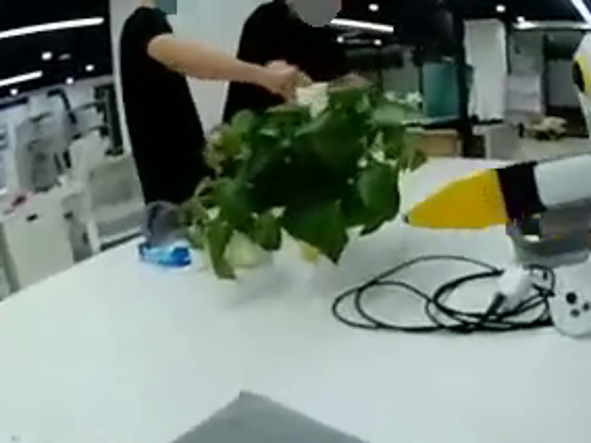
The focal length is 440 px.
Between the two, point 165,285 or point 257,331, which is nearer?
point 257,331

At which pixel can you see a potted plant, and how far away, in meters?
(302, 175), 0.601 meters

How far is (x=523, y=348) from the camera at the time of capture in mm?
438

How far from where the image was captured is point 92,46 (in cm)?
508.4

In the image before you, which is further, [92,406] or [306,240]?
[306,240]

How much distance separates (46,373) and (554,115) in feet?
19.988

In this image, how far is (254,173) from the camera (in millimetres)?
620

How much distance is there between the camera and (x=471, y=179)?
7.51 inches

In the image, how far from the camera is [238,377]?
478mm

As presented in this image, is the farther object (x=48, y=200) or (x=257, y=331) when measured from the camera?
(x=48, y=200)

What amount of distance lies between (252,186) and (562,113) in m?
5.841

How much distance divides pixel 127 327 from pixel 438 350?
1.515ft

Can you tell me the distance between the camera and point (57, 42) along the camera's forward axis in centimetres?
474.0

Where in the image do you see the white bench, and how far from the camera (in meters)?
[53,373], 0.539 meters

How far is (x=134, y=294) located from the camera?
773mm

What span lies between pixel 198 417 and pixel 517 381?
0.333m

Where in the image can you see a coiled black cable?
[438,300]

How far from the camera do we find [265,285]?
715 millimetres

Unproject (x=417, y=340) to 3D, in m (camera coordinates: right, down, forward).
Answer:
(0.143, 0.141, 0.498)

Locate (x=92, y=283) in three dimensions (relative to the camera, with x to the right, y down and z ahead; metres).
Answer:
(-0.438, 0.117, 0.865)
